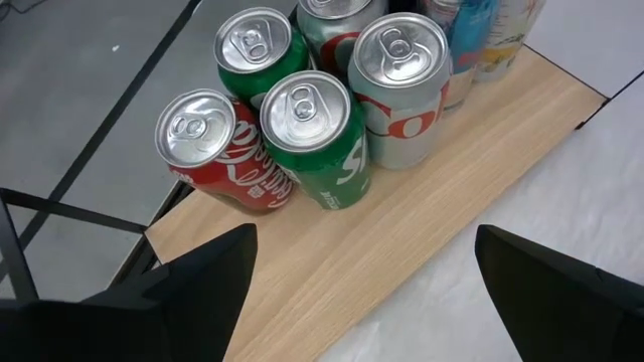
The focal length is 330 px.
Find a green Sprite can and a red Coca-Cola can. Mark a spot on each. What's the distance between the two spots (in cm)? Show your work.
Green Sprite can: pixel (312, 117), depth ≈ 18.4 cm
Red Coca-Cola can: pixel (211, 150), depth ≈ 19.2 cm
Gap across the image ≈ 6.2 cm
Depth gap = 19.2 − 18.4 = 0.8 cm
Total distance = √(gap across the image² + depth gap²) = √(6.2² + 0.8²) = 6.3 cm
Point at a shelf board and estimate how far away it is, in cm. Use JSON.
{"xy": [338, 256], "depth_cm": 27.6}
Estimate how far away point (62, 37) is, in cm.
172.5
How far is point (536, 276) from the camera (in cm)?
7.7
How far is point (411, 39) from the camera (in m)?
0.19
